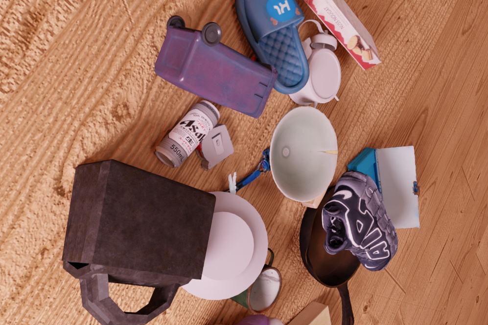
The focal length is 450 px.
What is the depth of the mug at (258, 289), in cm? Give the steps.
Endpoints: (274, 253), (236, 303)
Real size ≈ 11.2 cm
Apparent size = √((274 − 236)² + (303 − 253)²) = 63 px
Distance from the camera = focal length × real size / apparent size = 450 × 11.2 / 63 = 80.0 cm
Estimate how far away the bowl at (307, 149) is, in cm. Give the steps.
Endpoints: (303, 106), (303, 203)
Real size ≈ 17.9 cm
Apparent size = 203 − 106 = 97 px
Distance from the camera = focal length × real size / apparent size = 450 × 17.9 / 97 = 83.0 cm
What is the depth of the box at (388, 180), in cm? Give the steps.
Endpoints: (396, 146), (395, 228)
Real size ≈ 19.8 cm
Apparent size = √((396 − 395)² + (228 − 146)²) = 82 px
Distance from the camera = focal length × real size / apparent size = 450 × 19.8 / 82 = 108.7 cm
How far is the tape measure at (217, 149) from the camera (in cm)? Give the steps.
Endpoints: (197, 155), (229, 133)
Real size ≈ 6.1 cm
Apparent size = √((229 − 197)² + (155 − 133)²) = 39 px
Distance from the camera = focal length × real size / apparent size = 450 × 6.1 / 39 = 70.4 cm
